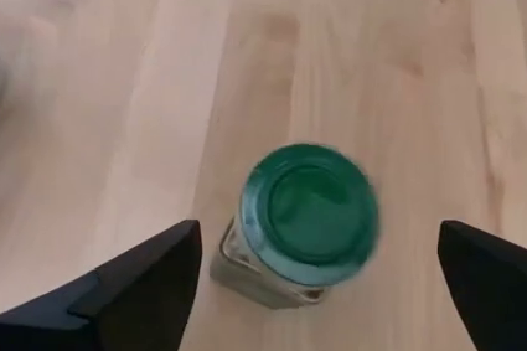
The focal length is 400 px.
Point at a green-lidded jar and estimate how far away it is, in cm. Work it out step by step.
Location: (296, 246)
Opposite edges: (241, 202), (369, 257)
Size in pixels = sqrt((369 - 241)^2 + (257 - 202)^2) = 139 px
Physical size: about 4.1 cm
Depth = focal length * physical size / size in pixels = 400 * 4.1 / 139 = 11.8 cm
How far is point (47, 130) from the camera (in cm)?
21.7
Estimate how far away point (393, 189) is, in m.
0.252
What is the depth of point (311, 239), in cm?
11.8
